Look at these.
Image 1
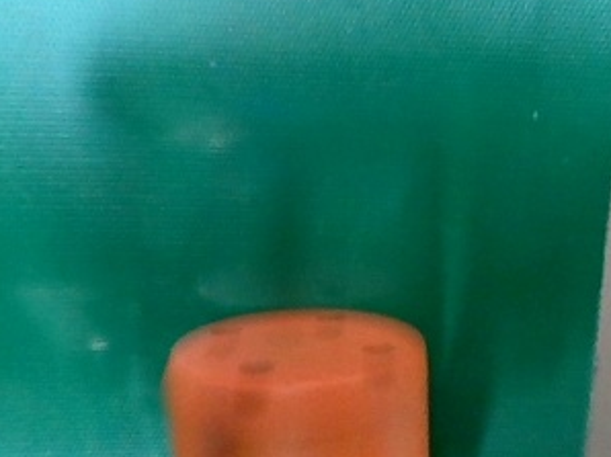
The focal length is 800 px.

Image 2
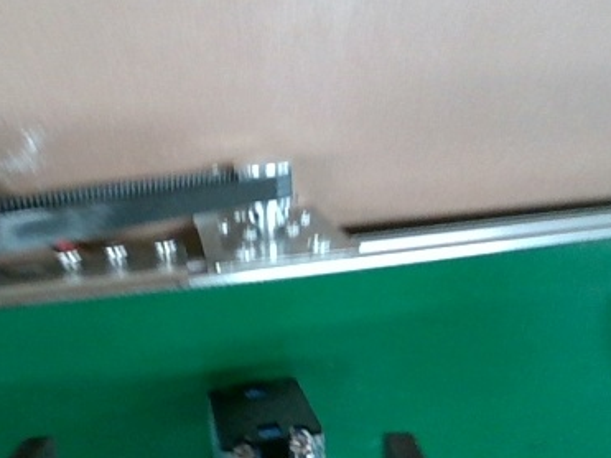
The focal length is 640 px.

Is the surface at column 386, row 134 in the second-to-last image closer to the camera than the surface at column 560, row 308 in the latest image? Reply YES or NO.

YES

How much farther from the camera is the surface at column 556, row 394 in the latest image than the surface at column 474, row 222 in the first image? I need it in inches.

3.4 inches

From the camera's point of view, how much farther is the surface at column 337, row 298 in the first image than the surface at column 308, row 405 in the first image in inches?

1.2 inches

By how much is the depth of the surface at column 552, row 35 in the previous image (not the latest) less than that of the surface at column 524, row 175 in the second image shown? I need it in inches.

5.8 inches

